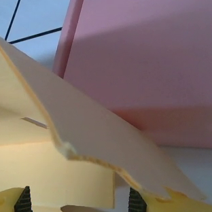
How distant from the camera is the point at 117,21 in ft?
0.475

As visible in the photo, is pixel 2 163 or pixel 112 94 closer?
pixel 112 94

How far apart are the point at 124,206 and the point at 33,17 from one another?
0.200 metres

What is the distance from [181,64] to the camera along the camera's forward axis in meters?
0.117

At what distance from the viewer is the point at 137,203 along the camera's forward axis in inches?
3.51

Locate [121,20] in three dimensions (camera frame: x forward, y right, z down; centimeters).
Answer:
(14.4, 0.8, -4.6)

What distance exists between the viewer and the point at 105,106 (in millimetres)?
123

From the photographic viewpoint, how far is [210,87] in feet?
0.353

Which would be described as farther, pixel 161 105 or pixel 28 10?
pixel 28 10

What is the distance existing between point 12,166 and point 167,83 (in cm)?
12.8

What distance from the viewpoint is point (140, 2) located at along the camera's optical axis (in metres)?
0.144

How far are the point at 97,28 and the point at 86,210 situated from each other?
0.332ft

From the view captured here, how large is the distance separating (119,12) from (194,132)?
74 mm

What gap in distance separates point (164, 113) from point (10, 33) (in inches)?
8.16

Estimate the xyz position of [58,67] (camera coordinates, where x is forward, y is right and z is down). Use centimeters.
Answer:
(14.7, -2.7, -2.1)

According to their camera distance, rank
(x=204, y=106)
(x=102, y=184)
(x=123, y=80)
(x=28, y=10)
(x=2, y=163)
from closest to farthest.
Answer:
(x=204, y=106), (x=123, y=80), (x=102, y=184), (x=2, y=163), (x=28, y=10)

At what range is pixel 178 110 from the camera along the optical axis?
110 millimetres

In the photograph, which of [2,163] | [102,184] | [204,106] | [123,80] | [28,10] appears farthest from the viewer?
[28,10]

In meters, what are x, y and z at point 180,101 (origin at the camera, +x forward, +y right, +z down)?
(0.110, 0.029, -0.002)

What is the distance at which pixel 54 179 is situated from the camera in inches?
6.60

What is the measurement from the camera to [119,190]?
0.146 metres

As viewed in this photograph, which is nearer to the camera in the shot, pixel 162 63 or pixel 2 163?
pixel 162 63

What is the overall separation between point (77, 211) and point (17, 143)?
7.1cm
